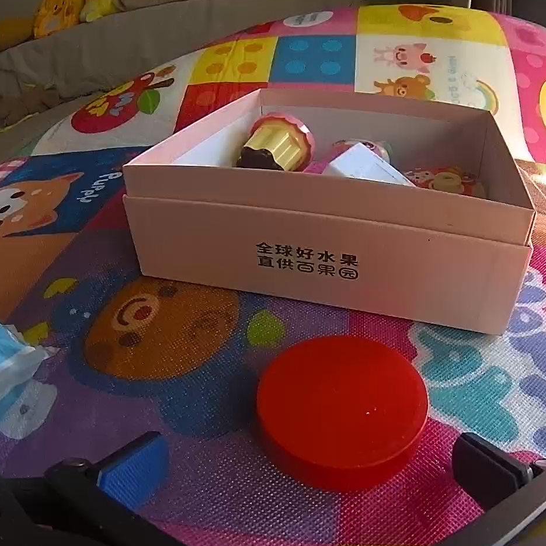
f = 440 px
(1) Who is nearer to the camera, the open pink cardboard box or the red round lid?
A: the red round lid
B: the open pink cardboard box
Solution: A
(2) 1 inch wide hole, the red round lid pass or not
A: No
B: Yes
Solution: A
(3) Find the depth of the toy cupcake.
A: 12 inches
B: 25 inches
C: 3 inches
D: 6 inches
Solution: A
